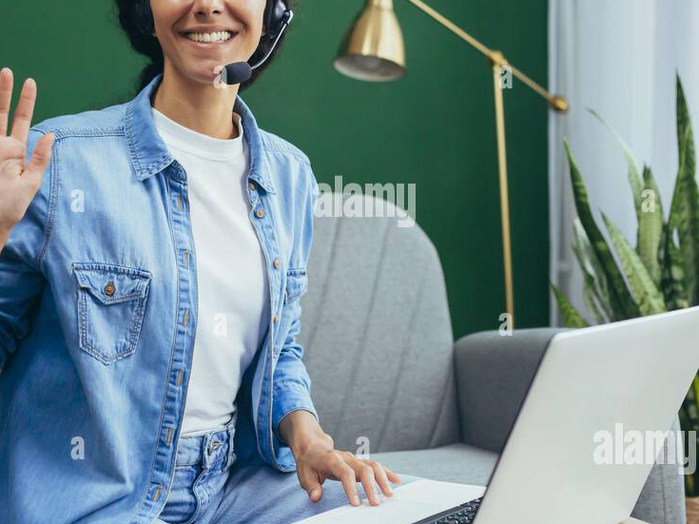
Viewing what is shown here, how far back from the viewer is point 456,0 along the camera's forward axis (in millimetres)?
3180

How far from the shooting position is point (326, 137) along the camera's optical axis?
306cm

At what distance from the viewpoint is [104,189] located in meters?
1.24

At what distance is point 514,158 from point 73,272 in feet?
7.42

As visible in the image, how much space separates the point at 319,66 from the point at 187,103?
5.65 feet

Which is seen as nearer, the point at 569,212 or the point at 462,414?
the point at 462,414

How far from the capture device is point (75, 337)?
1.19m

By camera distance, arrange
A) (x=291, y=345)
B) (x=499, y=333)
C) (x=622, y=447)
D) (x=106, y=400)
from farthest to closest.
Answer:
1. (x=499, y=333)
2. (x=291, y=345)
3. (x=106, y=400)
4. (x=622, y=447)

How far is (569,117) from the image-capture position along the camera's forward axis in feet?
10.2

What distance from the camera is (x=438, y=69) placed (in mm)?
3157

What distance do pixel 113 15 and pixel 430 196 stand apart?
3.59ft

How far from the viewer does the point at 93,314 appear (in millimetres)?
1197

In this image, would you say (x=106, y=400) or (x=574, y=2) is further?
(x=574, y=2)

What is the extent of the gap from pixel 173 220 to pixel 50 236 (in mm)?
150

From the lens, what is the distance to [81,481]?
117cm

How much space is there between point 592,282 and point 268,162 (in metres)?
1.20

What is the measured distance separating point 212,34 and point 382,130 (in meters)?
1.79

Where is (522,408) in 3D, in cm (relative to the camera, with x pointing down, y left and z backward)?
(10, -11, -66)

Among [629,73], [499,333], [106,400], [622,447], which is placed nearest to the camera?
[622,447]

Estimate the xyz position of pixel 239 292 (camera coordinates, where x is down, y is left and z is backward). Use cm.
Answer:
(4, 14, -131)

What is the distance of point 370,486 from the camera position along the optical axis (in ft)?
3.37

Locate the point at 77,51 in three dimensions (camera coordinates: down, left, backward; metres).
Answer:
(-0.58, 0.76, -2.80)

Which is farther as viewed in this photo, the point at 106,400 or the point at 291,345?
the point at 291,345
